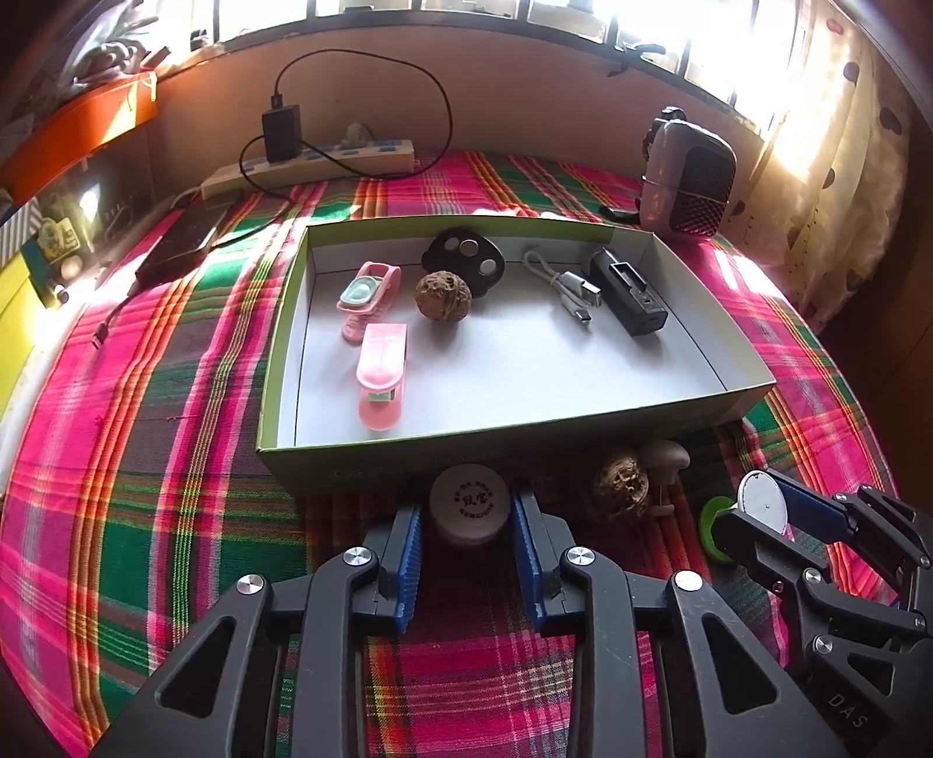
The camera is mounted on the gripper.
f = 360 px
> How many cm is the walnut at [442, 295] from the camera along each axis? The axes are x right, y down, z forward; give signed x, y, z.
(-1.1, -4.7, 16.3)
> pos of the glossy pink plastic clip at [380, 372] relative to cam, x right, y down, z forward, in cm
(-3.1, -0.9, 12.7)
